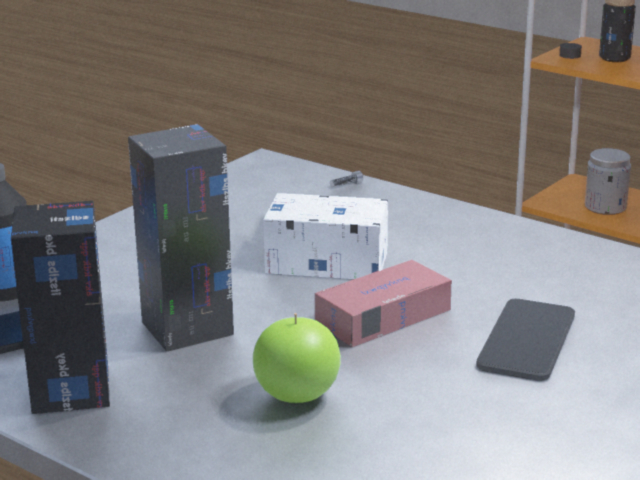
How far does the camera sit from the phone seen at column 526, row 339? Round it.
Answer:
approx. 1.2 meters
I want to know how far the point at column 95, row 274 is from the phone seen at column 526, row 339. Round it.
Answer:
approx. 0.4 meters
Depth estimate for the box seen at column 182, row 235, please. Round it.
Answer:
approx. 1.2 meters
Please report the distance between the lens and the point at column 95, row 274. Round it.
Answer:
approx. 1.1 meters
I need to know which is nearer the camera, the point at column 54, row 403 or the point at column 41, row 106.
Answer:
the point at column 54, row 403
